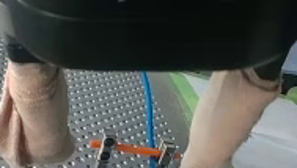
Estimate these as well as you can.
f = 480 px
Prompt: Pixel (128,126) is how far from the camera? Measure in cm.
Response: 59.6 cm, roughly.

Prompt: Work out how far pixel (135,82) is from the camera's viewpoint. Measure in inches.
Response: It's roughly 29.5 in from the lens.

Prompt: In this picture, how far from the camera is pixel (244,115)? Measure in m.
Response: Roughly 0.138 m from the viewpoint.

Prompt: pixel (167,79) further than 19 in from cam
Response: yes

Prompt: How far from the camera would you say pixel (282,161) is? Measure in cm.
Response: 66.8 cm or so.

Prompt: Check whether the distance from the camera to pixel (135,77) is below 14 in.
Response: no

